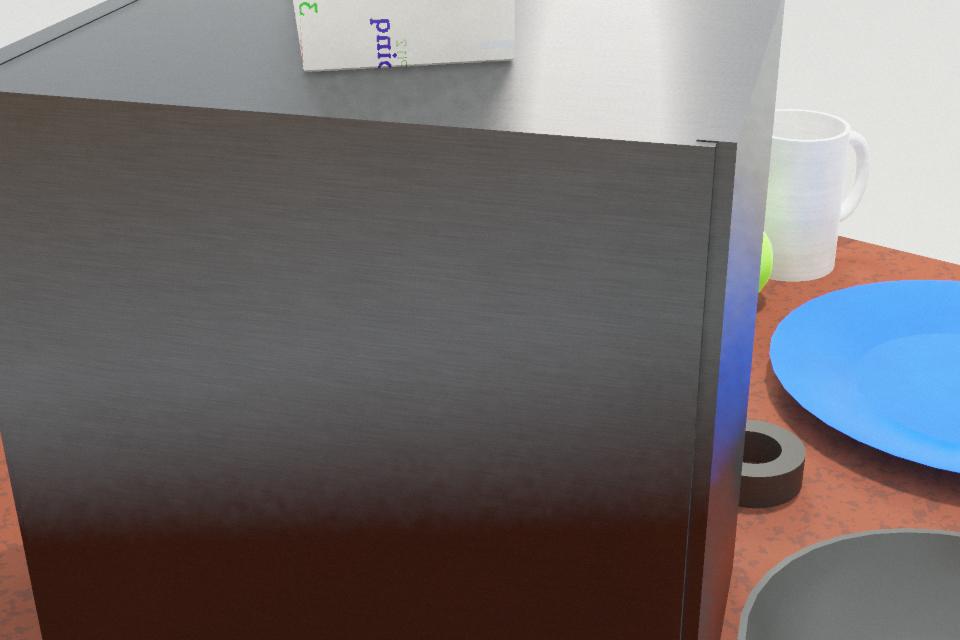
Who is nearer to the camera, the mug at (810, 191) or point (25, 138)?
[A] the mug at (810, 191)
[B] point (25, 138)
[B]
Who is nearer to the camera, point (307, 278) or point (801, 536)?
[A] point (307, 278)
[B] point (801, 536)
[A]
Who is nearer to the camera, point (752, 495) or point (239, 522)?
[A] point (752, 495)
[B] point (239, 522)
[B]
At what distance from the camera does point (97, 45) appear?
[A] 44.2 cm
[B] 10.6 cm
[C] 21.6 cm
[A]
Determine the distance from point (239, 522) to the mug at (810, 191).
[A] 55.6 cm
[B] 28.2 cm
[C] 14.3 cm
[A]
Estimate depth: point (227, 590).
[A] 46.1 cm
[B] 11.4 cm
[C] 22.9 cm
[A]
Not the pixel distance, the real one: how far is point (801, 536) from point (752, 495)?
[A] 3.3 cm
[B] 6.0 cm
[A]
